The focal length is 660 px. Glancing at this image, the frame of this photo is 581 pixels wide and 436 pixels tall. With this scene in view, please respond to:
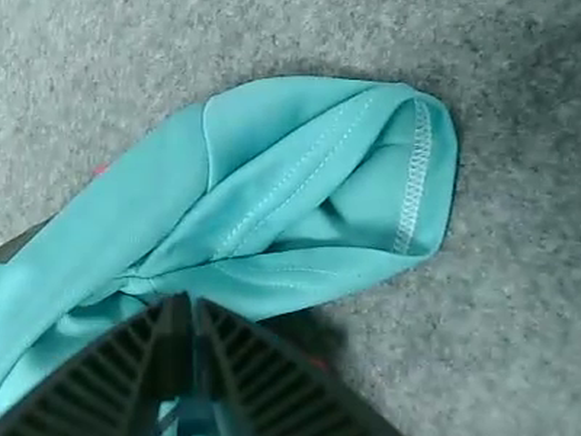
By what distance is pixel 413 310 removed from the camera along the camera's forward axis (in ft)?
0.71

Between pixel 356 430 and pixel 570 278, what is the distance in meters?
0.13

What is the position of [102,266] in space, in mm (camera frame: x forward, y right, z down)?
(207, -60, 16)

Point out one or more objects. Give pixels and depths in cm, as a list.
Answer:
- teal shirt [305, 198]: 21.2 cm

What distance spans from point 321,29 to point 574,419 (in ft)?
0.48

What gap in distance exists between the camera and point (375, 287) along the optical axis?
221mm

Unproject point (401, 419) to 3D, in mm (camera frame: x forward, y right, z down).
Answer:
(215, 34, 62)

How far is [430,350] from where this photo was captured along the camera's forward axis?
214 mm

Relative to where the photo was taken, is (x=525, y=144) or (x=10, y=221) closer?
(x=525, y=144)

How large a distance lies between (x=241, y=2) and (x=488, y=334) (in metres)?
0.15

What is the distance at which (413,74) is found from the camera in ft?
0.73

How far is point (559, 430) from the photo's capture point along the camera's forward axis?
19.6cm

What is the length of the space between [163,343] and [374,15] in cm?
15.5

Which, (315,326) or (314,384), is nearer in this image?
(314,384)

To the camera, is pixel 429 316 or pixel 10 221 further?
pixel 10 221

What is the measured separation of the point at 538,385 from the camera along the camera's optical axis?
0.663 ft

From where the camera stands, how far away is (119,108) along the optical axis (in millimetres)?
283

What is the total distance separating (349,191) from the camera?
0.711 ft
